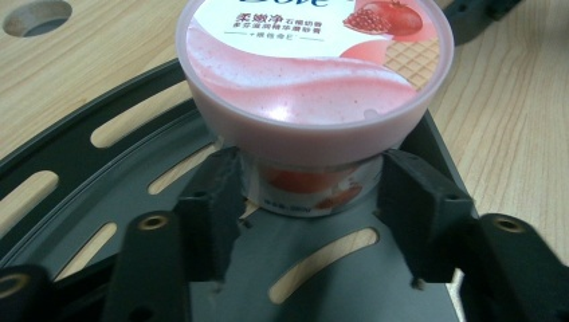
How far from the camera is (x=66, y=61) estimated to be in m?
0.200

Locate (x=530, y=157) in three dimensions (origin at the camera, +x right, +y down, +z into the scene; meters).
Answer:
(0.138, -0.002, 0.160)

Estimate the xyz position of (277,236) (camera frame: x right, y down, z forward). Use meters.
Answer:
(-0.003, 0.036, 0.137)

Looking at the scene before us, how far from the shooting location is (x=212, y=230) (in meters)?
0.070

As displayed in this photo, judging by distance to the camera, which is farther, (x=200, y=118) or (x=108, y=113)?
(x=200, y=118)

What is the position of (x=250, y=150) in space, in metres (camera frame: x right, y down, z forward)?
(-0.010, -0.003, 0.087)

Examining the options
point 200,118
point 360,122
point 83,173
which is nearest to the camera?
point 360,122

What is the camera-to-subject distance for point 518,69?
0.649 ft

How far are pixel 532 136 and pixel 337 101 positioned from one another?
15.2 centimetres

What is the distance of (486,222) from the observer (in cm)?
6.6

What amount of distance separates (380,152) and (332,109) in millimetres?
20

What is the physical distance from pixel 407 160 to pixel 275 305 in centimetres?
8.1

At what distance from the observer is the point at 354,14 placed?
0.108 meters

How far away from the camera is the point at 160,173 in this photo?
0.504ft

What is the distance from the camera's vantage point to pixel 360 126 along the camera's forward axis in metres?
0.085

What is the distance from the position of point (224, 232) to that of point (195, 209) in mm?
13

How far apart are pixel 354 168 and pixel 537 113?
0.535 feet

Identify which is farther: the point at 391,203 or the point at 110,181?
the point at 110,181

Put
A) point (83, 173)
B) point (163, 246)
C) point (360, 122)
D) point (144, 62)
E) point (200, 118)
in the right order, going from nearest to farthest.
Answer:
point (163, 246), point (360, 122), point (83, 173), point (200, 118), point (144, 62)

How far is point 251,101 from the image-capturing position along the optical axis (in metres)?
0.088

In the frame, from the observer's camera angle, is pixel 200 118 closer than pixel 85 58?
Yes

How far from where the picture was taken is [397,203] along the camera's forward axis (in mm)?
86

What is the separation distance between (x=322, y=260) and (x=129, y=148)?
0.384 feet
